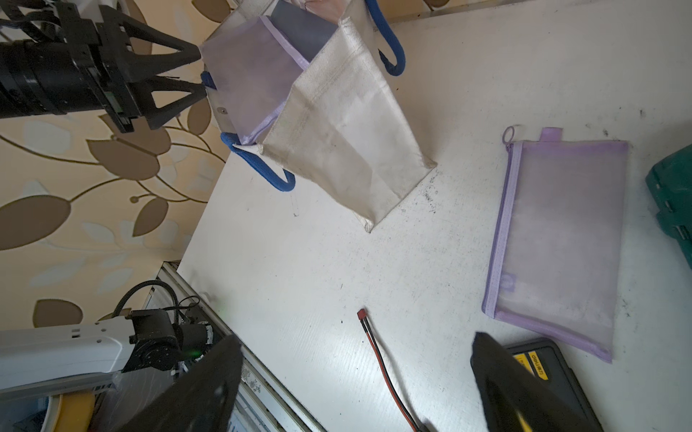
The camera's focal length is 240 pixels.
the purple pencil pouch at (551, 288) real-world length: 22.3 centimetres
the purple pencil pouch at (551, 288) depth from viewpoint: 28.1 centimetres
